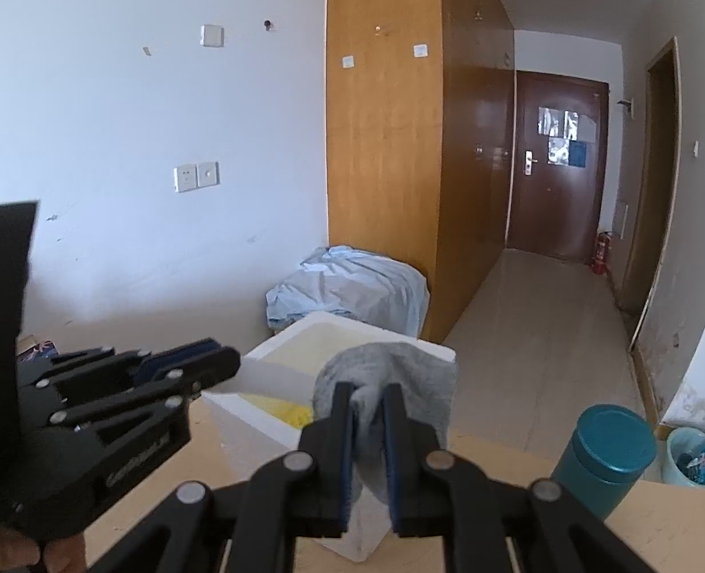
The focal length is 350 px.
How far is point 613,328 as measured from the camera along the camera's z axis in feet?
6.556

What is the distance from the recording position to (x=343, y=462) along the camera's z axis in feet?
0.251

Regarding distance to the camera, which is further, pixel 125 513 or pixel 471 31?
pixel 471 31

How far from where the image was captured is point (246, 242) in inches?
52.87

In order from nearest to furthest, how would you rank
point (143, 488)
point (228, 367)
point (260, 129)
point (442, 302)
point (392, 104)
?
point (228, 367), point (143, 488), point (260, 129), point (392, 104), point (442, 302)

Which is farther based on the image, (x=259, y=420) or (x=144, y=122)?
(x=144, y=122)

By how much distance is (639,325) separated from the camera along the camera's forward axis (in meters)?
1.624

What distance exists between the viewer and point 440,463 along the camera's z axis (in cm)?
7.4

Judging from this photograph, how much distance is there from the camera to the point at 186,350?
0.173 m

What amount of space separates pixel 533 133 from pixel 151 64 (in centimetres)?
351.8

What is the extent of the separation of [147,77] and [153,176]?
0.328m

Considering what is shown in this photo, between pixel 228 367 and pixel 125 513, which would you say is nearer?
pixel 228 367

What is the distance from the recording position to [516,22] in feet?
8.147

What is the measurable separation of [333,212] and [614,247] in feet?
9.046

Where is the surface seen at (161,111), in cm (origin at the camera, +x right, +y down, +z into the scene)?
(-60.5, -55.8, 89.0)

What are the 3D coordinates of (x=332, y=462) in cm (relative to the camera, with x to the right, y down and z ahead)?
(-0.5, 4.2, 7.7)

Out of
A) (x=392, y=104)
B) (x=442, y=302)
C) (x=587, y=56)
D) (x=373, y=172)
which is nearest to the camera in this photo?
(x=392, y=104)

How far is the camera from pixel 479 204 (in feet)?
7.117

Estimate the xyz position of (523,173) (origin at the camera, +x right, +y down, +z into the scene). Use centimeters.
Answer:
(180.9, -122.9, 328.8)

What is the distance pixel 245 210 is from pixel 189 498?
1.343 meters

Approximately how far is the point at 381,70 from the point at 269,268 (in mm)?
1014

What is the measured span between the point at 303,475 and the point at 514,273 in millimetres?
3253

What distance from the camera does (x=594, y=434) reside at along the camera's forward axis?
0.741ft
